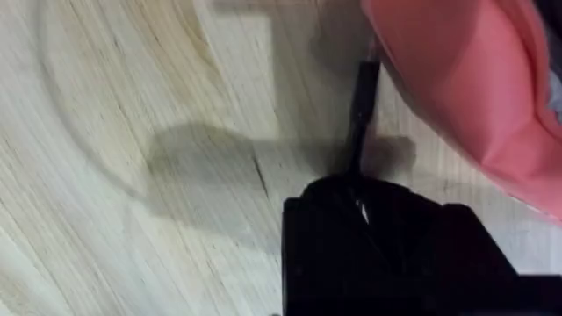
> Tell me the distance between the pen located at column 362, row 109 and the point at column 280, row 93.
Around 4.8 cm
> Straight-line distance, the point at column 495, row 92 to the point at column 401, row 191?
Around 7.7 cm
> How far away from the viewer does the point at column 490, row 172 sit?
Around 14.4 cm
